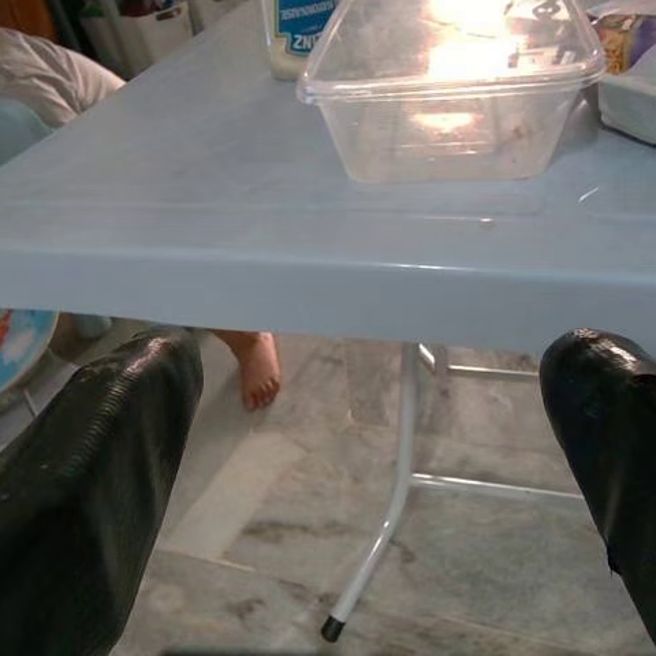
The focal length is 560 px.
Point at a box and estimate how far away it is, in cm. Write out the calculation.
Pixel: (431, 89)
Endpoints: (298, 90), (580, 90)
Apparent size = 580 - 298 = 282 px
Physical size ~ 11.2 cm
Distance from the camera = focal length * physical size / apparent size = 560 * 11.2 / 282 = 22.2 cm
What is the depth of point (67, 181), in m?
0.319
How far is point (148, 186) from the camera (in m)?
0.296
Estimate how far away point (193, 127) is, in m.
0.355
